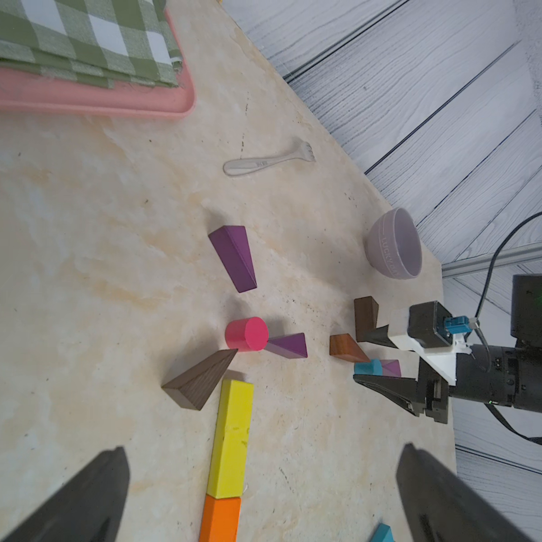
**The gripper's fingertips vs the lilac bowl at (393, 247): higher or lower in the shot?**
lower

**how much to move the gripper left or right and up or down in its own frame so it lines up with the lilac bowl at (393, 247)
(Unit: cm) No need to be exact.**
right by 22cm / down by 7cm

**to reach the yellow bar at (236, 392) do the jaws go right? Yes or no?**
no

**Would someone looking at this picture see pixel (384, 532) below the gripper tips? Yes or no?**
yes

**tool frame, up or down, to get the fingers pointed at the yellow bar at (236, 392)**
down

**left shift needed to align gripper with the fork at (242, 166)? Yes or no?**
yes

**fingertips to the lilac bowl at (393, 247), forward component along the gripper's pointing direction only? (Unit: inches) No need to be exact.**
roughly 15in

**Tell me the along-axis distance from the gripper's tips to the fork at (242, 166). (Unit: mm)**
roughly 308mm

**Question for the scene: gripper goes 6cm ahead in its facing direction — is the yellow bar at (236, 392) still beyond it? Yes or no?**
yes

